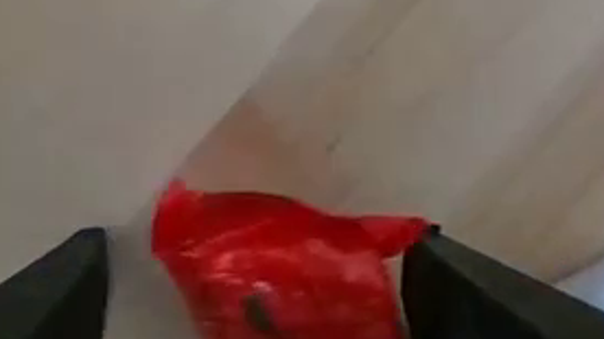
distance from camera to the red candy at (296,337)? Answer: 9.5 cm
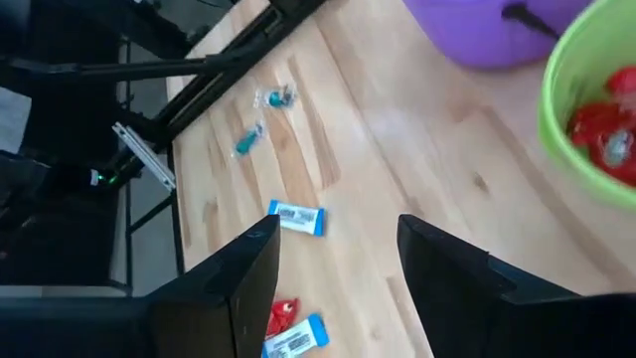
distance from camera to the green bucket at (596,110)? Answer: 25.6 cm
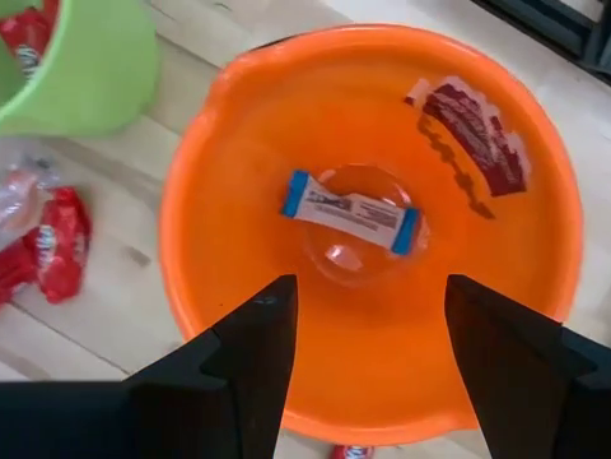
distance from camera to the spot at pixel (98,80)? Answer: 24.0 cm
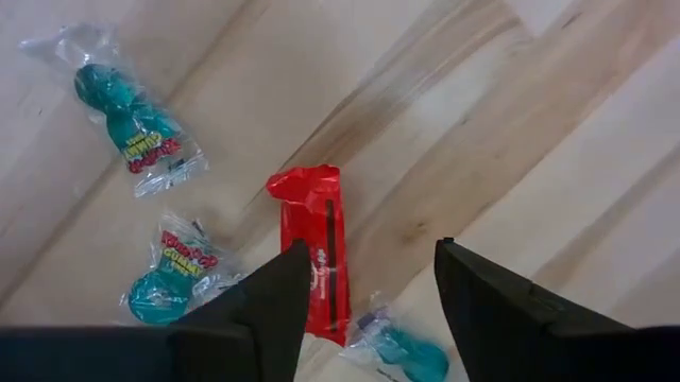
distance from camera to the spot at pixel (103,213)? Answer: 15.8 cm
